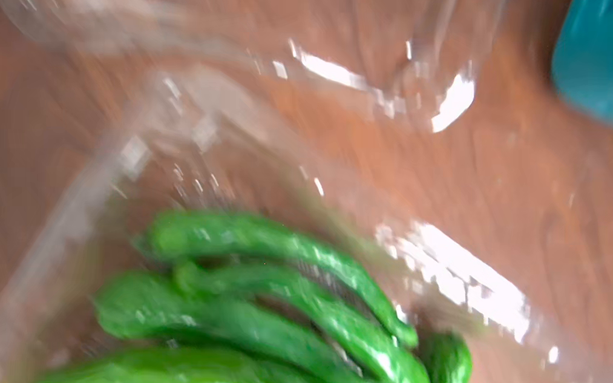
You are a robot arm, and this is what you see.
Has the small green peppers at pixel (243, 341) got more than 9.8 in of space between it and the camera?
no
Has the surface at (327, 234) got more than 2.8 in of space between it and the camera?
yes
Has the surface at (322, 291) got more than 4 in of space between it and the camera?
yes
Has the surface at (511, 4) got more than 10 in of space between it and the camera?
no
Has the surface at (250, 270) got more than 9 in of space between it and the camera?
no
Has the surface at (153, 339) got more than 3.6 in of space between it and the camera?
yes
